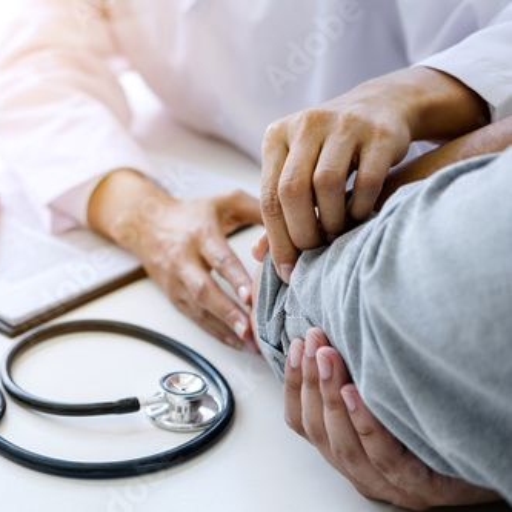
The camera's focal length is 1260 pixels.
please estimate depth for the stethoscope chest piece
a) 33.1 inches b) 54.1 inches
-> a
please estimate depth for the stethoscope
a) 19.6 inches b) 33.7 inches
-> b
please estimate depth for the clipboard seen at (28, 260)
a) 59.5 inches b) 85.5 inches c) 41.4 inches
-> c
please estimate depth for the point at (83, 26)
a) 103.2 inches b) 202.3 inches c) 52.7 inches d) 396.4 inches
-> c
please estimate depth for the point at (214, 432)
a) 18.1 inches b) 59.0 inches c) 32.6 inches d) 10.0 inches
-> c
please estimate depth for the point at (225, 63)
a) 106.1 inches b) 48.9 inches c) 499.2 inches d) 230.1 inches
-> b
